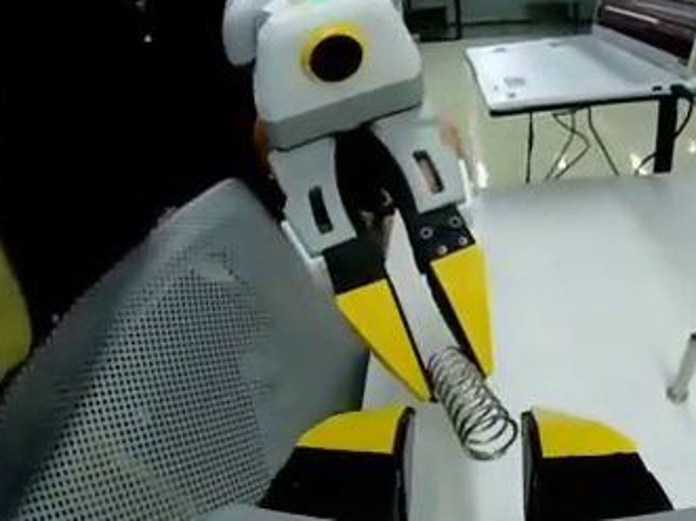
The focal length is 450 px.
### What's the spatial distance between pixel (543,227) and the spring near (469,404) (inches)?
14.9 inches.

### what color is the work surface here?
It's a plain white tabletop.

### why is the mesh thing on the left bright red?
It isn't red, the mesh on the left is grey.

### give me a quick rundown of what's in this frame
A white robot gripper with yellow-tipped fingers holds a metal coil spring over a white table, with another pair of yellow and black fingertips at the bottom edge of the view. A grey perforated mesh container is on the left, and a silver metal piece stands at the right edge. Behind are a shiny floor and another table with cables hanging under it.

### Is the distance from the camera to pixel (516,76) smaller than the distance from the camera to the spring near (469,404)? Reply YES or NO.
NO.

